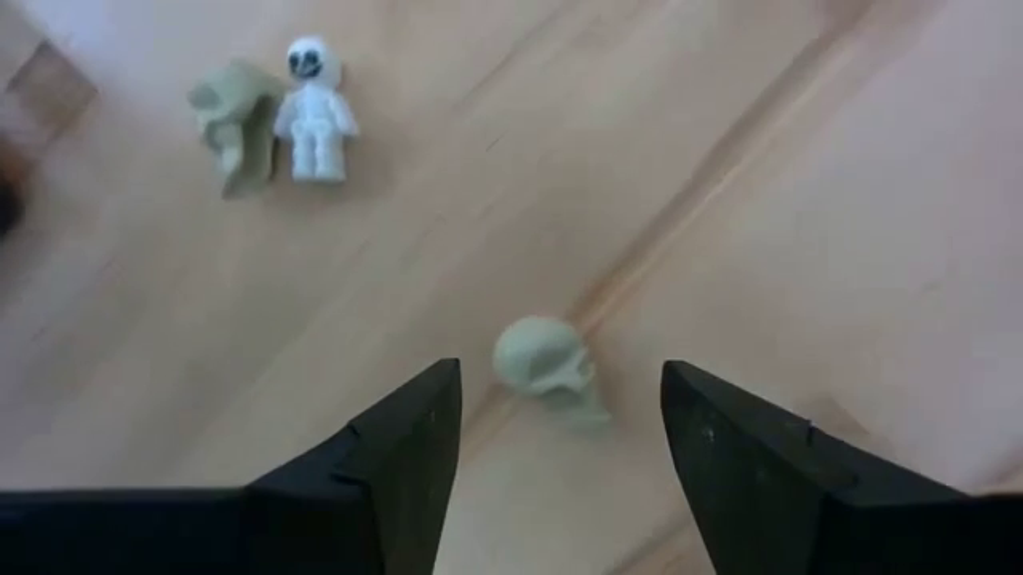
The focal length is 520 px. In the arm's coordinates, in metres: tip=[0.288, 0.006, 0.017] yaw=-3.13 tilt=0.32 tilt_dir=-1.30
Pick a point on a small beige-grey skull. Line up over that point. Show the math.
Small beige-grey skull: pixel (544, 360)
Spot straight below the gripper: (563, 371)
Offset right in the picture ~ -0.004 m
Offset up in the picture ~ 0.003 m
Picture right, in the arm's axes = (cos(yaw), sin(yaw)) = (cos(-3.13), sin(-3.13)) = (-1.000, -0.012)
Picture up, in the arm's axes = (-sin(yaw), cos(yaw)) = (0.012, -1.000)
Move = offset right * picture right + offset up * picture up = -0.004 * (-1.000, -0.012) + 0.003 * (0.012, -1.000) = (0.004, -0.003) m
New position = tip + move = (0.288, 0.006) + (0.004, -0.003) = (0.292, 0.003) m
Distance to move = sqrt(0.004**2 + (-0.003)**2) = 0.005 m
Lined up already (within 0.02 m)? 0.005 < 0.02, so yes
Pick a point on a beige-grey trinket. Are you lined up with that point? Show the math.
Beige-grey trinket: pixel (237, 123)
Spot straight below the gripper: (563, 371)
Offset right in the picture ~ -0.079 m
Offset up in the picture ~ 0.061 m
Picture right, in the arm's axes = (cos(yaw), sin(yaw)) = (cos(-3.13), sin(-3.13)) = (-1.000, -0.012)
Picture up, in the arm's axes = (-sin(yaw), cos(yaw)) = (0.012, -1.000)
Move = offset right * picture right + offset up * picture up = -0.079 * (-1.000, -0.012) + 0.061 * (0.012, -1.000) = (0.080, -0.060) m
New position = tip + move = (0.288, 0.006) + (0.080, -0.060) = (0.368, -0.054) m
Distance to move = sqrt(0.080**2 + (-0.060)**2) = 0.100 m
Lined up (within 0.02 m)? 0.100 >= 0.02, so no
